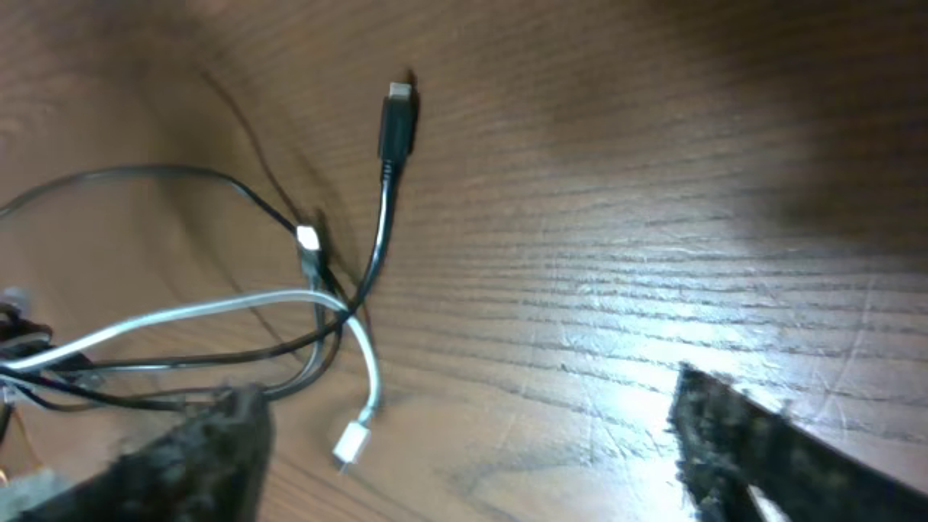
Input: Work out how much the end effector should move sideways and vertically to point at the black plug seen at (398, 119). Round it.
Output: left: 2 cm, up: 5 cm
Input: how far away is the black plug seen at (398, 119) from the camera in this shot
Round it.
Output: 17 cm
